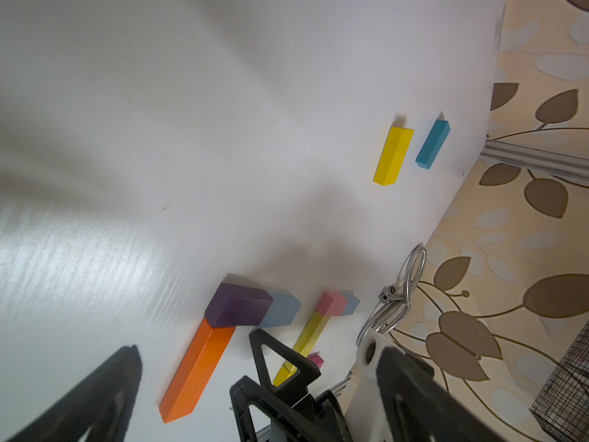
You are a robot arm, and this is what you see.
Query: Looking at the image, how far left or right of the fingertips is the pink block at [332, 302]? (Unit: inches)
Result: right: 4.0 inches
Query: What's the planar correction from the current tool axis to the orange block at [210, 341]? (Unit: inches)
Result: left: 1.6 inches / down: 3.3 inches
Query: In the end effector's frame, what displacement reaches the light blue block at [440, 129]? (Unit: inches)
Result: right: 10.0 inches / up: 1.5 inches / forward: 11.7 inches
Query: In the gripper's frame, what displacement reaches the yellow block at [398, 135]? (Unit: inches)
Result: right: 6.0 inches / up: 1.7 inches / forward: 8.5 inches
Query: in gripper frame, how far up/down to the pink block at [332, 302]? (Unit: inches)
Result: down: 6.3 inches
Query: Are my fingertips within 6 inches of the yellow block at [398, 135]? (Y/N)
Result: N
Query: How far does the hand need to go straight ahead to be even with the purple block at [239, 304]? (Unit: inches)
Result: 3.4 inches
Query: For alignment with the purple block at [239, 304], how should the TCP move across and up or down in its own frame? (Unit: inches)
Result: left: 0.7 inches / down: 2.3 inches
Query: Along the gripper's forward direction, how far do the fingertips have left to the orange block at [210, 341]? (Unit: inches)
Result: 2.9 inches
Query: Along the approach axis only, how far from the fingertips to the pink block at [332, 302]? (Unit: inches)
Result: 7.6 inches
